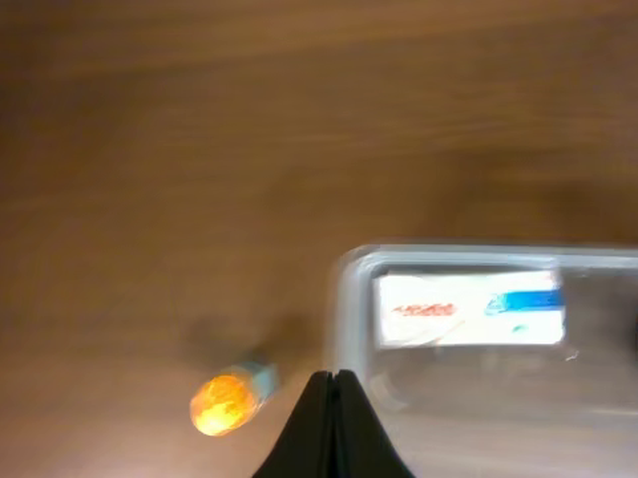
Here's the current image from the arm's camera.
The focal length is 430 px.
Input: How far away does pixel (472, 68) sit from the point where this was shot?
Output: It's 0.354 m away.
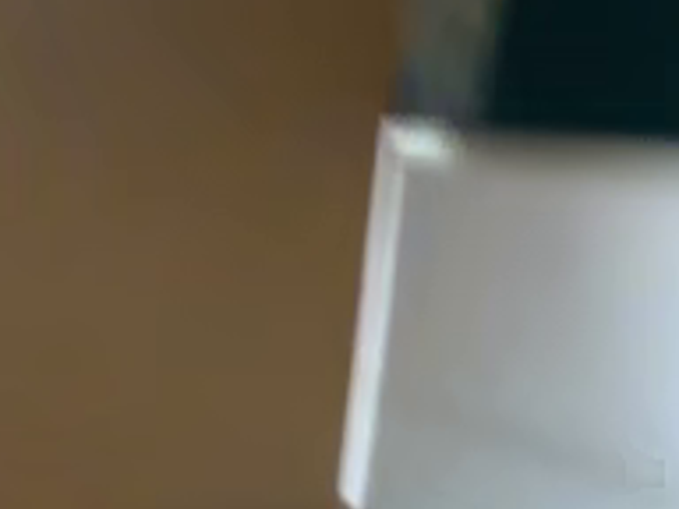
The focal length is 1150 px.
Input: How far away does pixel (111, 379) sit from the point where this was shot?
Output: It's 1.036 m away.
